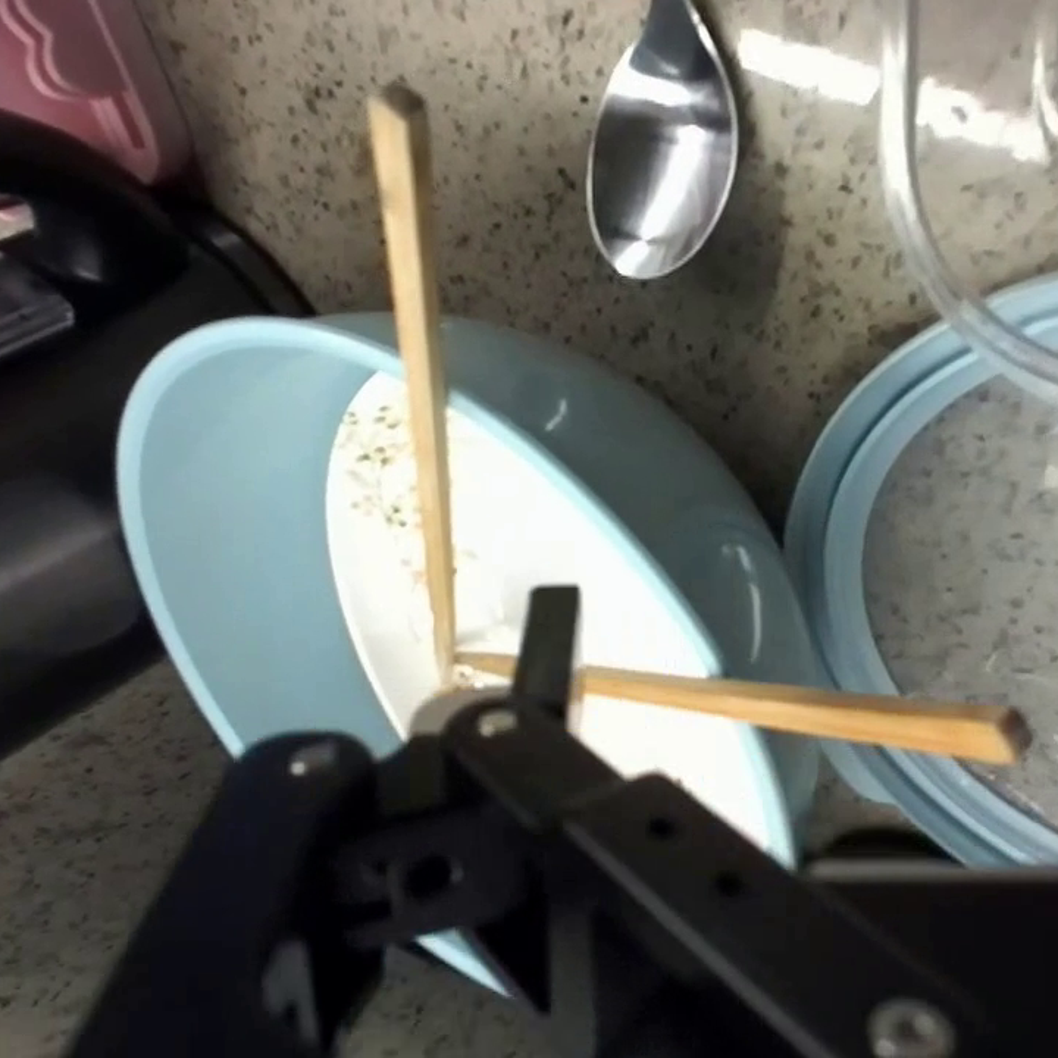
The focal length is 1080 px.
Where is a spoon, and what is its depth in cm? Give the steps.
Location: (661, 159)
Opposite edges: (595, 127), (737, 154)
Size in the image = sqrt((737 - 595)**2 + (154 - 127)**2) = 145 px
Actual size ~ 3.5 cm
Distance = focal length * actual size / size in the image = 1080 * 3.5 / 145 = 26.1 cm
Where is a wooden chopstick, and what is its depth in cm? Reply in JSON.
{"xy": [400, 122], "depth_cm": 14.1}
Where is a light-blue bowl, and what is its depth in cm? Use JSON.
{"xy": [243, 391], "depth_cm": 28.6}
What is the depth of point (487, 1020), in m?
0.374
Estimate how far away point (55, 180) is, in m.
0.294
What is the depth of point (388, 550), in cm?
35.8
